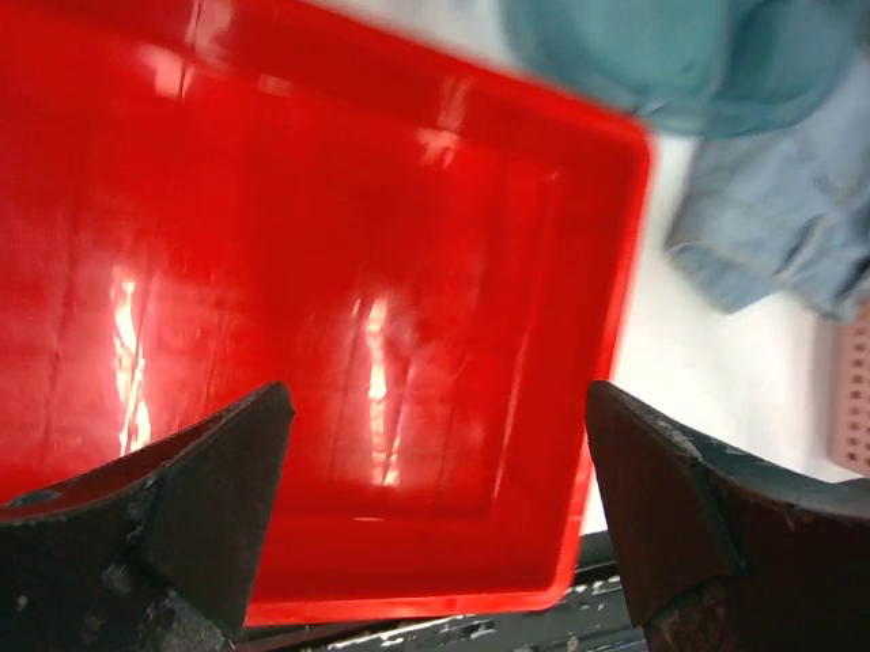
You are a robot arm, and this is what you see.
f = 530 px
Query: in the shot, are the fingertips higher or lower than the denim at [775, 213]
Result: lower
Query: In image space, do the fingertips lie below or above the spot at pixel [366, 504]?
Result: above
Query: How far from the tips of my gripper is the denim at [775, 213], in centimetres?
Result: 38 centimetres
